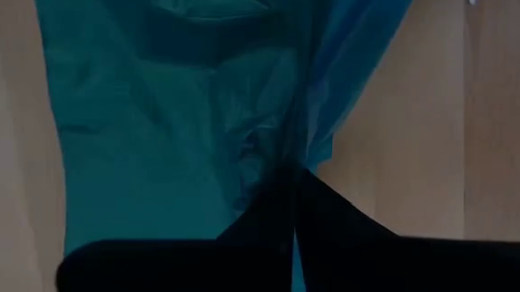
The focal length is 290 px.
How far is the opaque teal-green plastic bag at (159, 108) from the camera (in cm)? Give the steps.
Real span ≈ 14.4 cm
Endpoints: (53, 108), (309, 108)
Apparent span = 309 − 53 = 256 px
Depth = focal length × real span ÷ apparent span = 290 × 14.4 ÷ 256 = 16.3 cm
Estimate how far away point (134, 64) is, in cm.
15.9
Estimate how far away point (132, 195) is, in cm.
16.6
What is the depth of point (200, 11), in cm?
15.0
